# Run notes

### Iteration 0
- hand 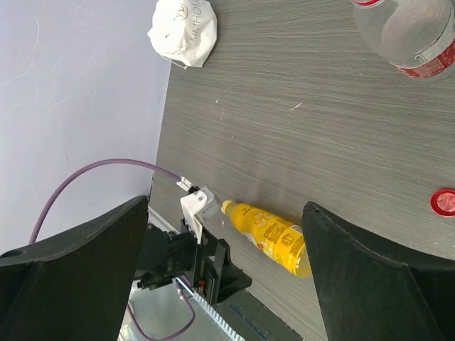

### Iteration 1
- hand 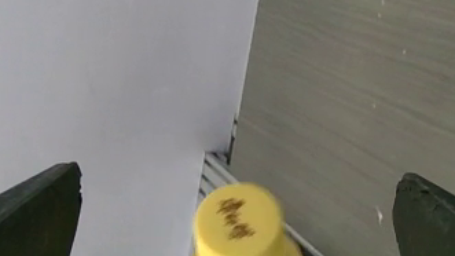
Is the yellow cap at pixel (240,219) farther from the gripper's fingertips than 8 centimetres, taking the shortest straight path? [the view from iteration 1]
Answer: no
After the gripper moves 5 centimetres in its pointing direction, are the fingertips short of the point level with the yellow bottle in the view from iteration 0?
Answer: yes
